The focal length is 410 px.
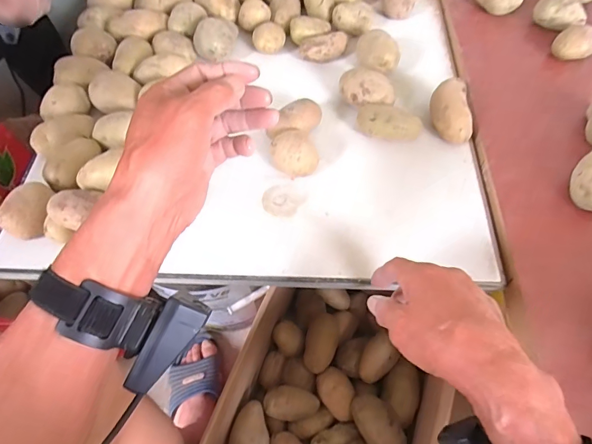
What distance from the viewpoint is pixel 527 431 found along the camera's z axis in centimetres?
23.0

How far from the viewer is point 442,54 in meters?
0.633

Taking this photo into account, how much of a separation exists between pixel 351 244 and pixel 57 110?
1.416 ft

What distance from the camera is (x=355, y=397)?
609 millimetres

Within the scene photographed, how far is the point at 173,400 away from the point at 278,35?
2.091 feet

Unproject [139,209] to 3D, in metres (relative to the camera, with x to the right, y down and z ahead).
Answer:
(-0.098, -0.008, 0.256)

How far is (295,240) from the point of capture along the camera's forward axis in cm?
47.8

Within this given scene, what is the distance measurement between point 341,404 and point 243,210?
1.131 feet

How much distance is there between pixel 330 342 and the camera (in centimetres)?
65.1

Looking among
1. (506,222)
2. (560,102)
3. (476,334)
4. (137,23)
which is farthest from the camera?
(137,23)

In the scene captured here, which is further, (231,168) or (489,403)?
(231,168)

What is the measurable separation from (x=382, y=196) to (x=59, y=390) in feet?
1.290

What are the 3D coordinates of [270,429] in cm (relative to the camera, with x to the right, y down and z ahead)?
(-3.9, 32.2, 63.1)

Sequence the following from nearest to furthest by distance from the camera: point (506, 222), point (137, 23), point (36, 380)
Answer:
point (36, 380) < point (506, 222) < point (137, 23)

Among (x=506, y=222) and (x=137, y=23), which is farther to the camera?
(x=137, y=23)

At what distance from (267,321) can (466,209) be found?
0.328m

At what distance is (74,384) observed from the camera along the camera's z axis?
0.813 feet

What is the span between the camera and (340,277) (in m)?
0.457

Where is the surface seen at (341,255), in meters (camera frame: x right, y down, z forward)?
(0.052, 0.038, 0.470)

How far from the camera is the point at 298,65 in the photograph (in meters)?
0.637

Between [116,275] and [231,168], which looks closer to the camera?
[116,275]

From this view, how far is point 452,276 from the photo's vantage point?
31.7 centimetres

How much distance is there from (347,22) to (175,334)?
0.549 metres
